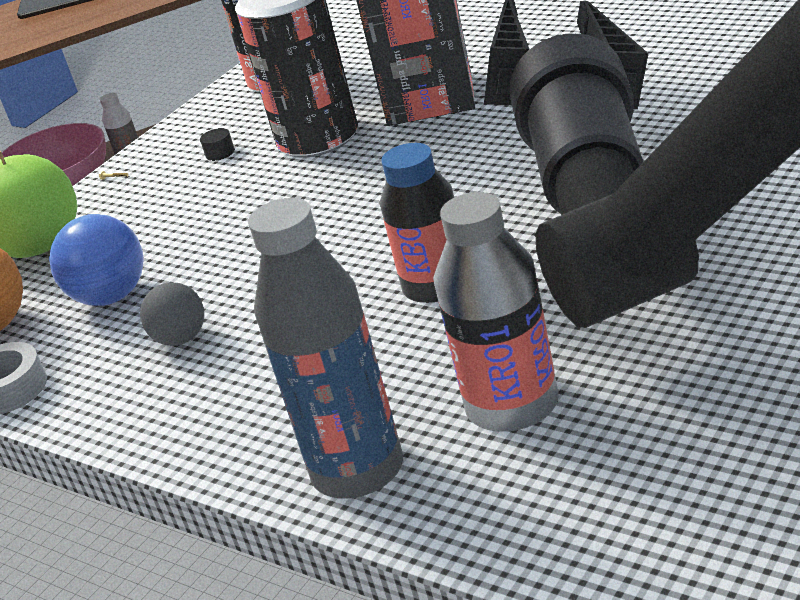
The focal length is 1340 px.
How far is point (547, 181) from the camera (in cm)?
76.8
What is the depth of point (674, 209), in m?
0.631
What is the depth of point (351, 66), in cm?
114.3
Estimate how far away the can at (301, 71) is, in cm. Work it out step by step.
Actual size ≈ 6.5 cm
Edge pixels: (257, 83), (341, 61)
Apparent size = √((341 − 257)² + (83 − 61)²) = 87 px
Depth = focal length × actual size ÷ apparent size = 1340 × 6.5 ÷ 87 = 100.1 cm
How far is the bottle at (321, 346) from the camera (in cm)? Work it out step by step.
Actual size ≈ 5.0 cm
Edge pixels: (271, 364), (368, 331)
Apparent size = √((368 − 271)² + (364 − 331)²) = 102 px
Depth = focal length × actual size ÷ apparent size = 1340 × 5.0 ÷ 102 = 65.7 cm
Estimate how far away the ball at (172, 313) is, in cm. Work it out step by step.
Actual size ≈ 3.9 cm
Edge pixels: (150, 336), (194, 291)
Apparent size = √((194 − 150)² + (336 − 291)²) = 63 px
Depth = focal length × actual size ÷ apparent size = 1340 × 3.9 ÷ 63 = 83.0 cm
